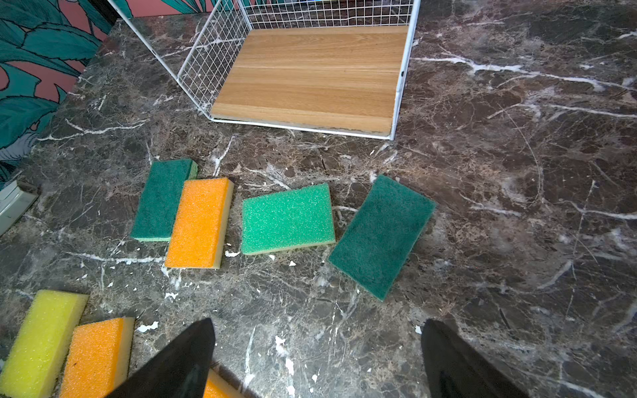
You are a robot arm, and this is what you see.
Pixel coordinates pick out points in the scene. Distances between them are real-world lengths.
Next, the distance between the spot at (174, 311) and the spot at (298, 235).
Answer:
From the spot at (174, 311) to the spot at (298, 235) it is 18.9 centimeters.
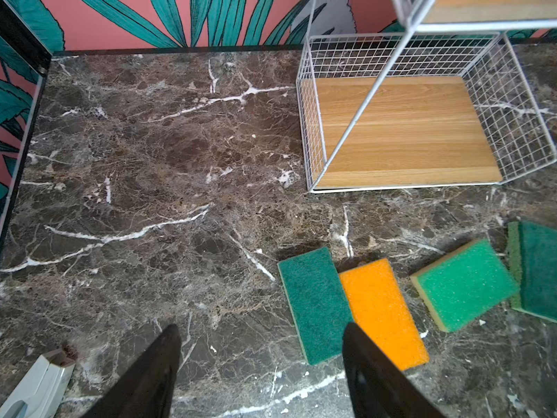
Next, the distance between the spot at (478, 121) and the spot at (117, 132).
Answer:
From the spot at (478, 121) to the spot at (117, 132) it is 59.4 centimeters.
